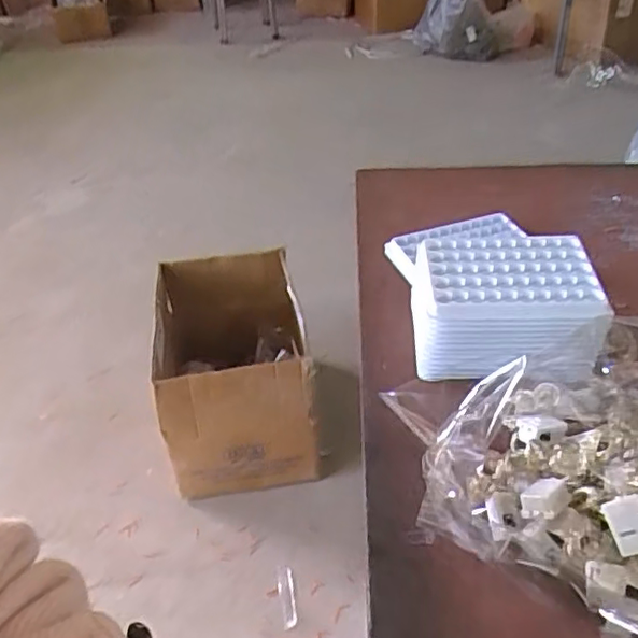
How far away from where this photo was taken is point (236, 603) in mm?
1131

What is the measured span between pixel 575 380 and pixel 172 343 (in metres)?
1.239

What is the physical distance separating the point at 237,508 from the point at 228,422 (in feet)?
0.616

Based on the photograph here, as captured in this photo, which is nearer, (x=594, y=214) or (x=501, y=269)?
(x=501, y=269)

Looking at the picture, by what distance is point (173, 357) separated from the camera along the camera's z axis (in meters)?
1.584

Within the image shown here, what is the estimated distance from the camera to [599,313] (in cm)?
44.3

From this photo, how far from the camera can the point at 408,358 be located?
0.507 meters

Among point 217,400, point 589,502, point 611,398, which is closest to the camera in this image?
point 589,502

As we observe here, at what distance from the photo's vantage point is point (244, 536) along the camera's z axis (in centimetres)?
121.1

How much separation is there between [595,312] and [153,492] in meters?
1.052

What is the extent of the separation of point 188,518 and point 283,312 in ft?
1.528

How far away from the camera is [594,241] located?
0.629 m

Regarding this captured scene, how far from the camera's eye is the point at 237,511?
4.094ft

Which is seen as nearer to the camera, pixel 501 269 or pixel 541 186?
pixel 501 269

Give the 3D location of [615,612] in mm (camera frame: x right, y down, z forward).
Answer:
(158, 157, 344)

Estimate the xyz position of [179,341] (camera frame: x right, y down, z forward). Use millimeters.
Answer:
(-326, 53, 1555)

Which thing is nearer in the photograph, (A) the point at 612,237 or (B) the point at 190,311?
(A) the point at 612,237

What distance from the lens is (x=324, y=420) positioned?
1.362 m

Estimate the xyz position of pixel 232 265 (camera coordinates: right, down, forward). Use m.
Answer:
(-0.185, -0.115, 1.428)

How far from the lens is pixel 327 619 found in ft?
3.589

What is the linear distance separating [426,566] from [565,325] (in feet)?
0.627

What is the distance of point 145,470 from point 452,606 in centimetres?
107.4

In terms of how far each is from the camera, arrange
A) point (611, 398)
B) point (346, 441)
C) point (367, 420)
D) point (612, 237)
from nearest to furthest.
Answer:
point (611, 398), point (367, 420), point (612, 237), point (346, 441)
